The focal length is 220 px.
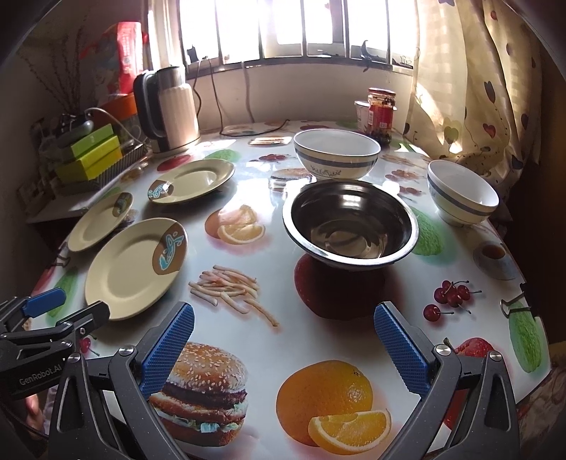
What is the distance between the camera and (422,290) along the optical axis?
0.167 meters

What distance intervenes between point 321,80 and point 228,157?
438mm

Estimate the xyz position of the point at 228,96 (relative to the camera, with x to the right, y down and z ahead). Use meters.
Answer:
(-0.185, -0.494, 0.608)

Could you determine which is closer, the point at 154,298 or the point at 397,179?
the point at 154,298

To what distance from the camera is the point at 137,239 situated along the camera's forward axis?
0.237 meters

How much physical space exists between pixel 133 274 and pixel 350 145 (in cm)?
32.2

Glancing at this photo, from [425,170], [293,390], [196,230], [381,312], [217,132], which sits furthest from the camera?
[217,132]

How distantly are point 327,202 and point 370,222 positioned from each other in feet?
0.171

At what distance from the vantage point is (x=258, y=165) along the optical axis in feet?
1.201

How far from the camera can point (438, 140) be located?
17.61 inches

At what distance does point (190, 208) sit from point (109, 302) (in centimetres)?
16.9

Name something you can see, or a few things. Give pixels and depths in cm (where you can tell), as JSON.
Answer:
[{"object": "red-labelled jar", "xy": [380, 115], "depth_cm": 39.0}, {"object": "curtain", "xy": [478, 71]}]

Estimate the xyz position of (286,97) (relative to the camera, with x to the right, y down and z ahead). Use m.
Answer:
(0.011, -0.469, 0.601)

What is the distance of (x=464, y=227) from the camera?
0.724 feet

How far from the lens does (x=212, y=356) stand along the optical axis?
0.141 m

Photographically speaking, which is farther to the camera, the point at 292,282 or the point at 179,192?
the point at 179,192

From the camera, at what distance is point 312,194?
226 millimetres

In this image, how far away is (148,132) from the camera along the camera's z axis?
376 millimetres
